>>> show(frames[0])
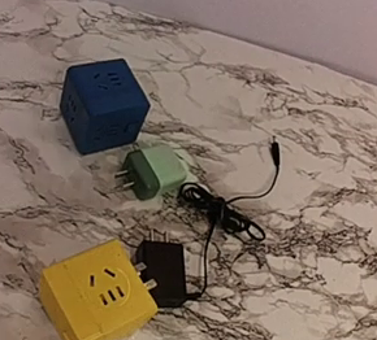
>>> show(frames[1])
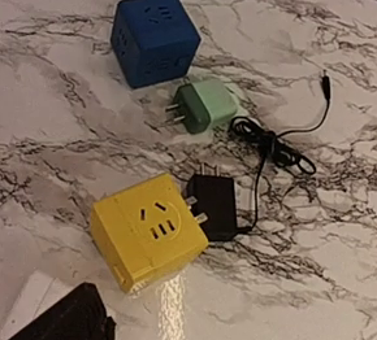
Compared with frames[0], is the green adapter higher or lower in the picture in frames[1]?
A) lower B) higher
B
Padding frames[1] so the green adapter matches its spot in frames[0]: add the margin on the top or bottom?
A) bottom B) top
B
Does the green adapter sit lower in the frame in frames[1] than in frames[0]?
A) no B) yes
A
